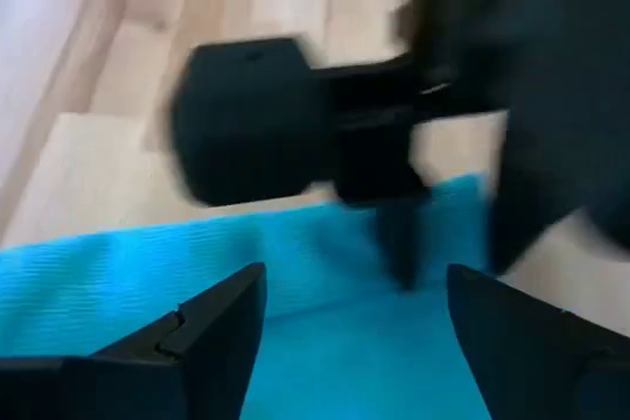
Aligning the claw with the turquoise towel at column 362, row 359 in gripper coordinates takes 1cm to the right and 5cm down.
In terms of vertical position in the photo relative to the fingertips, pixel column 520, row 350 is further down.
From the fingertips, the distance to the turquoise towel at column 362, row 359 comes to 6cm.
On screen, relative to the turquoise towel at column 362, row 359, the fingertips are higher.
